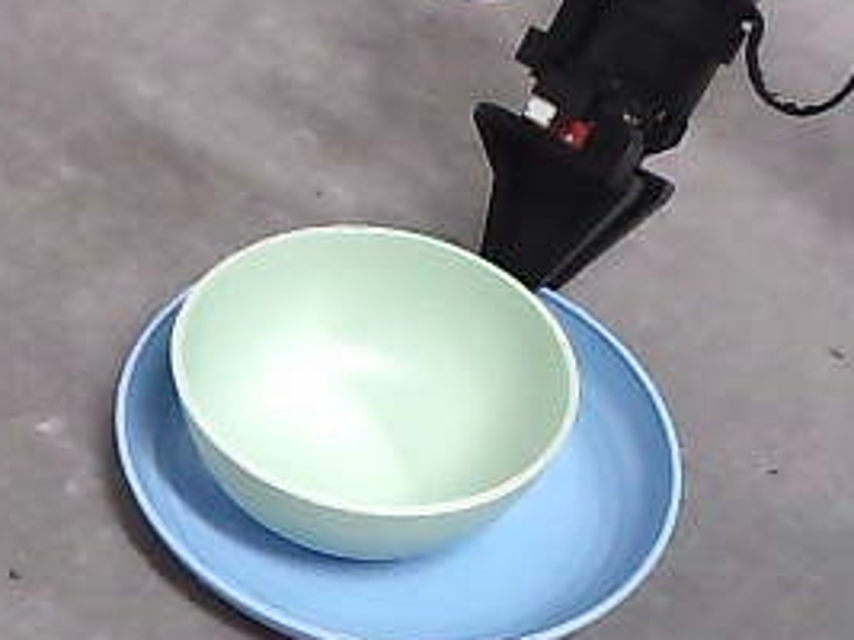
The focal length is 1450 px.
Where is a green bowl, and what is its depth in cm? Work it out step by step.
Location: (375, 382)
Edges: (180, 393), (577, 393)
Size in the image = 577 - 180 = 397 px
True size ≈ 13.4 cm
Distance = focal length × true size / size in the image = 1450 × 13.4 / 397 = 48.9 cm
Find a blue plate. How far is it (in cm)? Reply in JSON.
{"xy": [567, 555], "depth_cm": 50.4}
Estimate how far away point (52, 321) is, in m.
0.565
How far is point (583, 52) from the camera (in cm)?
52.0
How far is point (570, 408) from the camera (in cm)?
48.1
